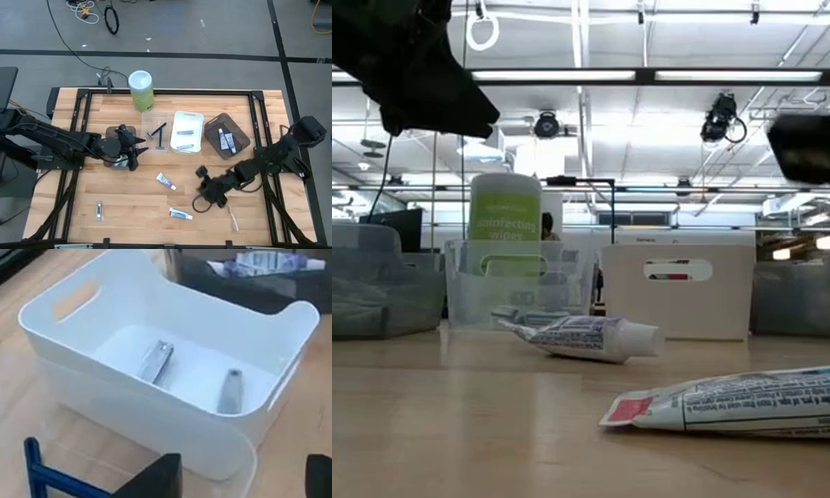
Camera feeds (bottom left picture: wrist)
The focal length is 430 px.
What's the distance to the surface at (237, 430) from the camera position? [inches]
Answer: 9.9
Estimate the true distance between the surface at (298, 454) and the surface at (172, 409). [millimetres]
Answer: 118
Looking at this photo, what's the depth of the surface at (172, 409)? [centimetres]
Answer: 26.9
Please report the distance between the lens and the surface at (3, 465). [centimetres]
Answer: 32.6
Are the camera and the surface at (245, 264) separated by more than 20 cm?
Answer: yes
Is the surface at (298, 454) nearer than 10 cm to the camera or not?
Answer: no
